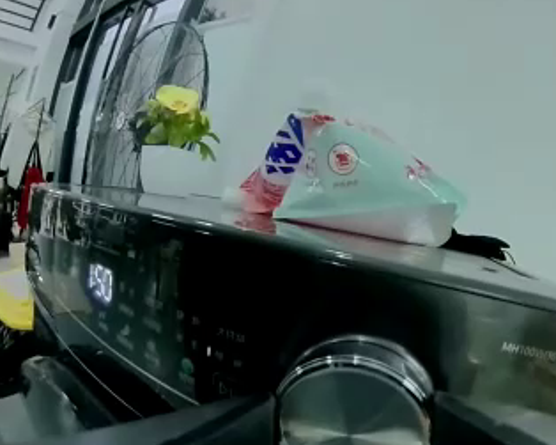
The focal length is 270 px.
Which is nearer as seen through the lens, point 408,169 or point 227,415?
point 227,415

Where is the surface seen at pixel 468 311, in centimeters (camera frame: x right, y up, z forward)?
(7.0, -3.2, 7.9)

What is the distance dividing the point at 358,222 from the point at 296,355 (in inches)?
5.36

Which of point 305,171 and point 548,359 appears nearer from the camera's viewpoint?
point 548,359

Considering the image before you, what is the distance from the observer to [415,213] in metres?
0.200

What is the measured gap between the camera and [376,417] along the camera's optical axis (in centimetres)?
7.2

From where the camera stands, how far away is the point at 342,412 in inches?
3.01

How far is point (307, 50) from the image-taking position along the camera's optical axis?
99.1 centimetres

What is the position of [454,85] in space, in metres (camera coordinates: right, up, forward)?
(0.534, 0.470, 0.714)

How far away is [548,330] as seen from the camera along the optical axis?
0.207 feet

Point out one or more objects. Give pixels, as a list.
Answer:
- lit display (101, 282)

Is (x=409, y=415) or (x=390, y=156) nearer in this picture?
(x=409, y=415)

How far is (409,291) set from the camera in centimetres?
8.9

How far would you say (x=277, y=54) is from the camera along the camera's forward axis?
1.060 m

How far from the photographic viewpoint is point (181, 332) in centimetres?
13.3

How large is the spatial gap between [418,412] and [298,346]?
0.180 ft

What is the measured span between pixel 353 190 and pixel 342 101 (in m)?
0.835
